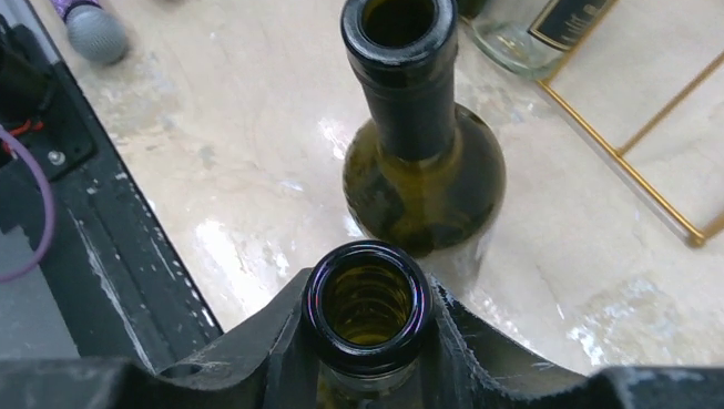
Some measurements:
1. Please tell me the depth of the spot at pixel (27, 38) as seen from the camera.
53.3 centimeters
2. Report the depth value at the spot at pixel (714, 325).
34.0 centimeters
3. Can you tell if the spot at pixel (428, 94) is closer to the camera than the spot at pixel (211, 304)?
yes
